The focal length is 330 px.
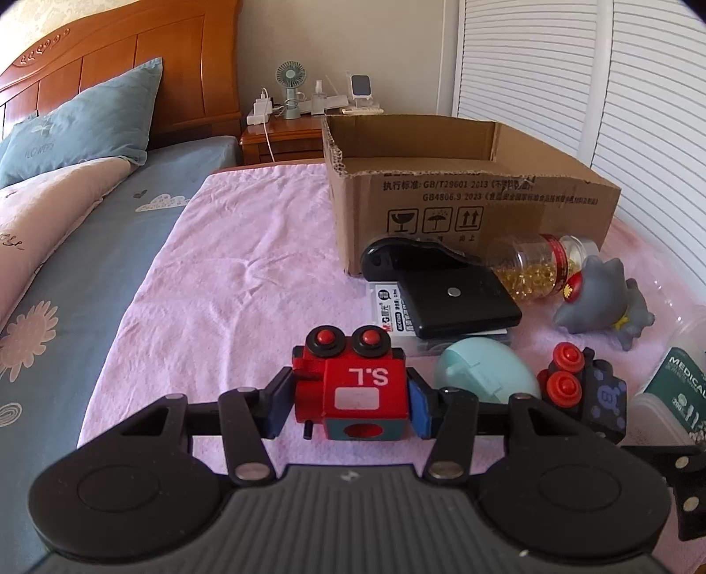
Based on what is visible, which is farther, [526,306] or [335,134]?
[335,134]

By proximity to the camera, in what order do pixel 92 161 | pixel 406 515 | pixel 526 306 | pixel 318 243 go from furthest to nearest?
pixel 92 161
pixel 318 243
pixel 526 306
pixel 406 515

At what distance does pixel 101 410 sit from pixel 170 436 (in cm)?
13.1

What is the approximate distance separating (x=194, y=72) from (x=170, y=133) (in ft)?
0.726

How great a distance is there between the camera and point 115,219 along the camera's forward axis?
51.1 cm

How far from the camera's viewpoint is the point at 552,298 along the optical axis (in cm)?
21.3

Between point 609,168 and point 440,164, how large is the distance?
1.430 feet

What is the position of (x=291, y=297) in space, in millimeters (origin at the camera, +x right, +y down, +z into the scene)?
(-38, 0, 215)

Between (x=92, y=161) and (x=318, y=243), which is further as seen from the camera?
(x=92, y=161)

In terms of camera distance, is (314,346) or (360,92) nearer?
(314,346)

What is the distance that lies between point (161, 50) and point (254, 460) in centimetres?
124.2

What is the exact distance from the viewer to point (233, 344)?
0.612 ft

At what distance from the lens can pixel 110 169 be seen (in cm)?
60.2

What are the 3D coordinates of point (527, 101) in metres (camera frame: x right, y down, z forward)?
(0.512, -0.562, 0.722)

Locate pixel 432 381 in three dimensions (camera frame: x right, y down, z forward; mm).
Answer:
(44, 45, 166)

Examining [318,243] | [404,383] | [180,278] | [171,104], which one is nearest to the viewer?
[404,383]

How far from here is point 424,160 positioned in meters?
0.407

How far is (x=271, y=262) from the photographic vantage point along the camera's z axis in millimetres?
247

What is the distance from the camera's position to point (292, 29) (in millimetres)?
899

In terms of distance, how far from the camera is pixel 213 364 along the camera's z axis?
6.89 inches

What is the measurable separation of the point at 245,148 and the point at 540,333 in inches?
34.76

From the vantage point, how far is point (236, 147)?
2.806 ft

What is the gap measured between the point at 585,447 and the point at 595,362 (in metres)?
0.116
